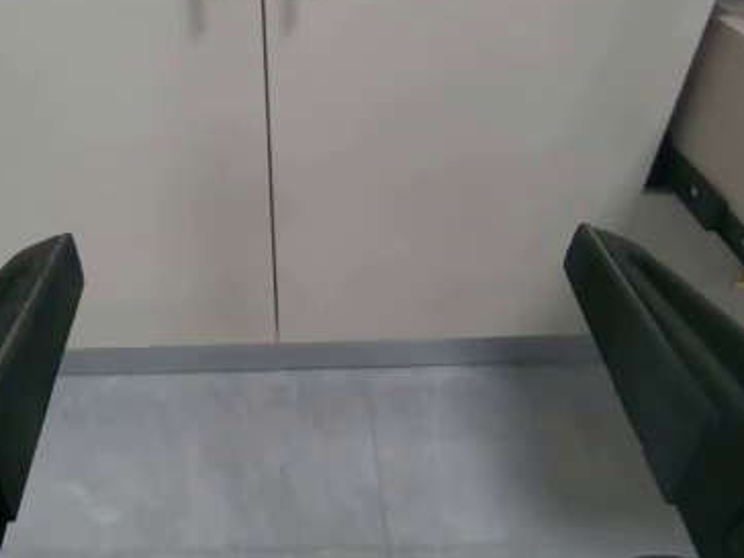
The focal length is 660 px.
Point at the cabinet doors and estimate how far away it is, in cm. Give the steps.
Pixel: (444, 111)
Endpoints: (270, 123), (665, 123)
Span in the image = 665 - 270 = 395 px
Actual span ≈ 41.4 cm
Depth = focal length × actual span / span in the image = 660 × 41.4 / 395 = 69.2 cm
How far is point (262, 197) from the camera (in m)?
0.75
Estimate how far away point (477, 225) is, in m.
0.78
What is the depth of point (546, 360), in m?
1.01
